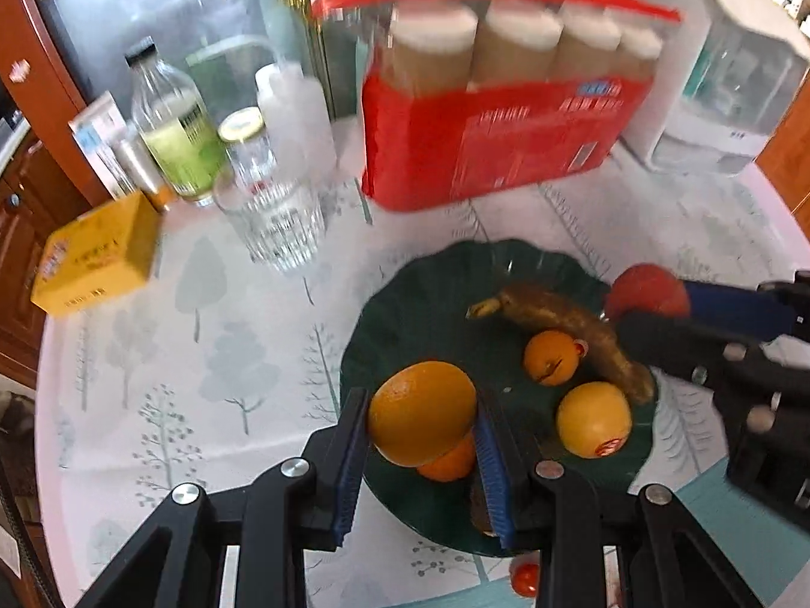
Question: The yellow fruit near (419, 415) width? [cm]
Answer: About 3.5 cm

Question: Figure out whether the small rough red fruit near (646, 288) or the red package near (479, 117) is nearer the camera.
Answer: The small rough red fruit

